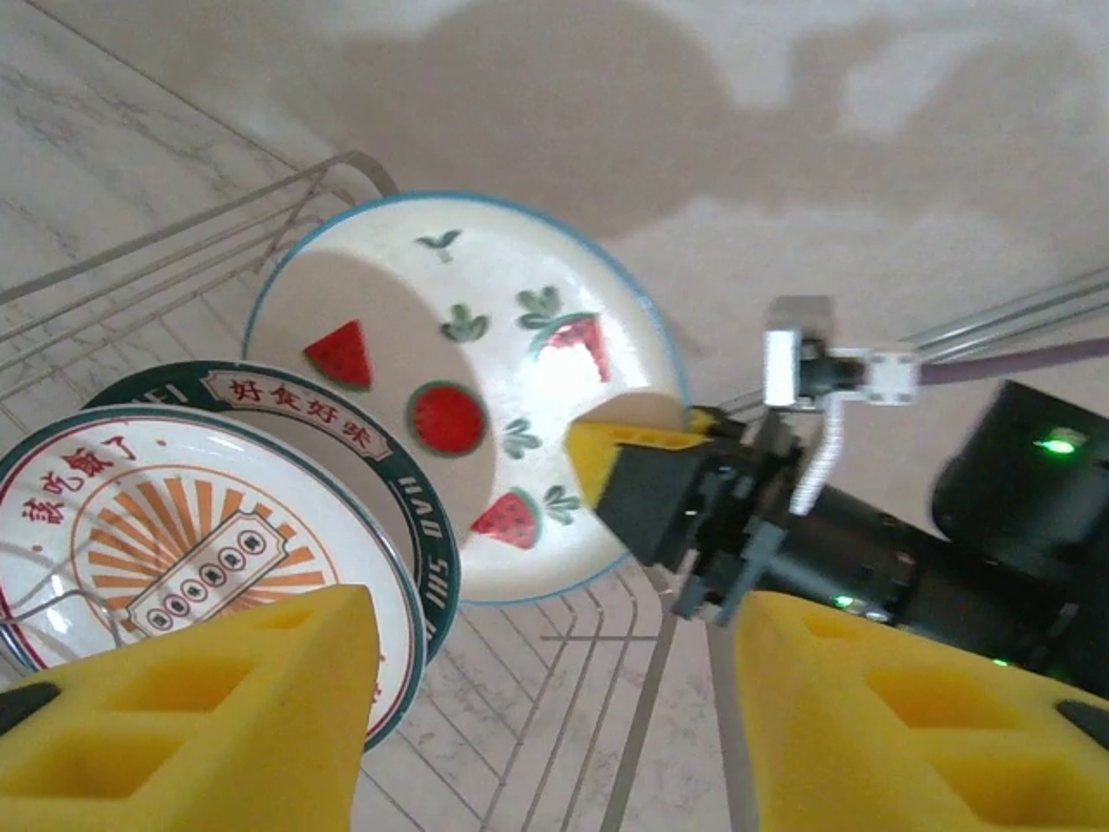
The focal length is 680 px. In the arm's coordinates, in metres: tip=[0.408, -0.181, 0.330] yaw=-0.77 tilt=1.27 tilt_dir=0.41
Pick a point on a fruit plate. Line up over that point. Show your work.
Fruit plate: at (470, 375)
Going straight down, the gripper lands: left of the picture
Gap right in the picture ≈ 0.096 m
Gap up in the picture ≈ 0.157 m
Picture right, in the arm's axes = (cos(yaw), sin(yaw)) = (cos(-0.77), sin(-0.77)) = (0.718, -0.696)
Picture up, in the arm's axes = (-sin(yaw), cos(yaw)) = (0.696, 0.718)
Move = gap right * picture right + gap up * picture up = 0.096 * (0.718, -0.696) + 0.157 * (0.696, 0.718) = (0.178, 0.046) m
New position = tip + move = (0.408, -0.181) + (0.178, 0.046) = (0.586, -0.135) m
Length of the move = sqrt(0.178^2 + 0.046^2) = 0.184 m
Lined up before the move (within 0.02 m)? 0.184 >= 0.02, so no
